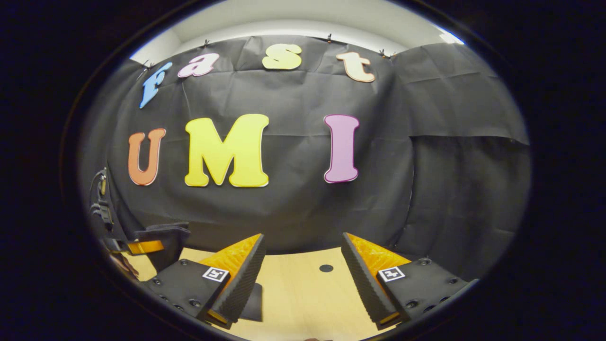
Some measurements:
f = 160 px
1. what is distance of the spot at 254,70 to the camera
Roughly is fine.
Maybe 589 millimeters.
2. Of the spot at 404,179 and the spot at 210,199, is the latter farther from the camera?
No
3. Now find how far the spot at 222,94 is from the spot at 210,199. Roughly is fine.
538 millimeters
